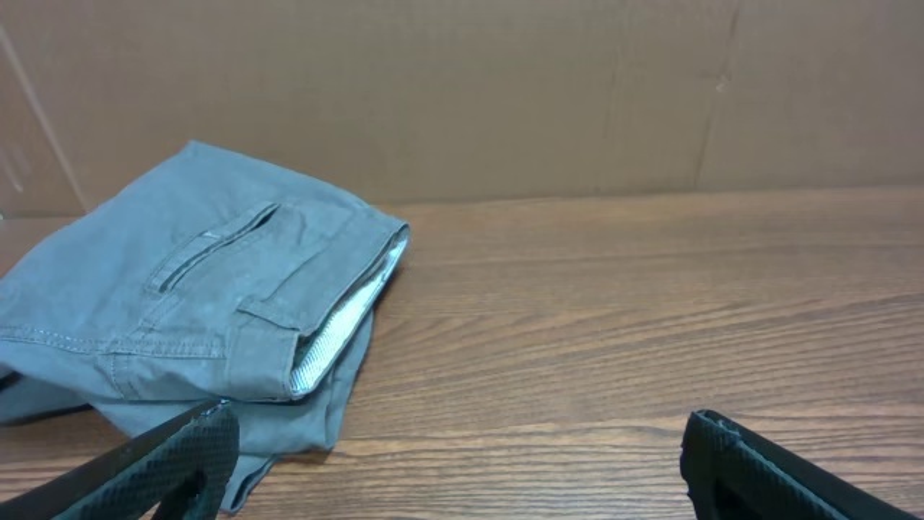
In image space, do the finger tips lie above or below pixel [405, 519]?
Above
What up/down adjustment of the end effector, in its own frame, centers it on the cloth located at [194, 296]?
Down by 8.3 cm
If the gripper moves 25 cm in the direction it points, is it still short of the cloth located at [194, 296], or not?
No
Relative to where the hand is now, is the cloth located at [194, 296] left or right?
Left
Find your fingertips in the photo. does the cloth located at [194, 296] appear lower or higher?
Higher
